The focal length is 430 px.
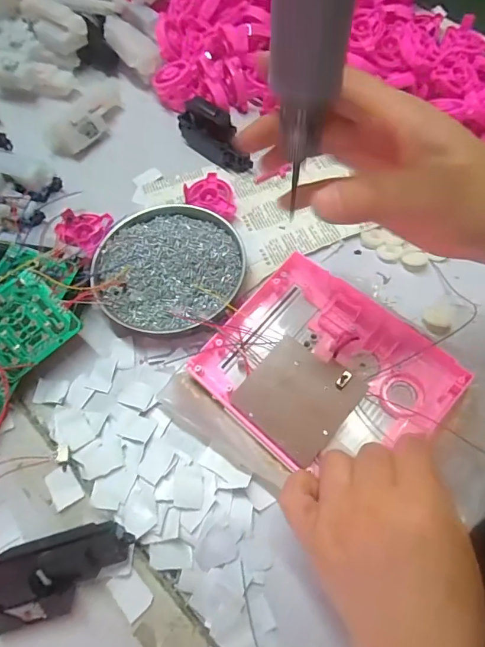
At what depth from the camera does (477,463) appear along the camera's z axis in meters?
0.29

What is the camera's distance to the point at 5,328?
0.34 m

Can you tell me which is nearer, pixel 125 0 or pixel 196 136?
pixel 196 136

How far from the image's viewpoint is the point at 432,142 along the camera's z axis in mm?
197

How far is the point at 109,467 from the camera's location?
0.32m

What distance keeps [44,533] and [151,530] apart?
75mm

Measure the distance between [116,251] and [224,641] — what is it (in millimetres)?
315

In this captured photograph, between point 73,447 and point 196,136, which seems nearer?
point 73,447

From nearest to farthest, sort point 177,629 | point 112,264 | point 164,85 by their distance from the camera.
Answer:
point 177,629, point 112,264, point 164,85

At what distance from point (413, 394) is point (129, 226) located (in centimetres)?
29.1

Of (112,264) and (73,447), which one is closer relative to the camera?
(73,447)

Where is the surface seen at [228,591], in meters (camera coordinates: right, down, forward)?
(-0.010, 0.183, 0.291)

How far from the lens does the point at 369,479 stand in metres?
0.23

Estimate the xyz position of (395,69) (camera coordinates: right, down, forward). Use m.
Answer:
(0.172, -0.284, 0.476)

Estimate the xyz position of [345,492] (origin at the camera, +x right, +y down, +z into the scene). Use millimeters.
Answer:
(55, 91, 229)

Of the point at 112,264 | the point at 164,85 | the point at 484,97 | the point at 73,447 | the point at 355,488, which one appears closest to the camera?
the point at 355,488

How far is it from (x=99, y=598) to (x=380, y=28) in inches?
23.51

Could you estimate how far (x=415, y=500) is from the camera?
0.21 meters

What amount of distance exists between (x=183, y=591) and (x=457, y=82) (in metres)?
0.55

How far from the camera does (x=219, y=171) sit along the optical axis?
1.527 feet

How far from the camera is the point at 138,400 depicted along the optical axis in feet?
1.14

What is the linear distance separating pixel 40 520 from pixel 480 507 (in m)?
0.30

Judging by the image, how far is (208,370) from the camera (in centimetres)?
32.8
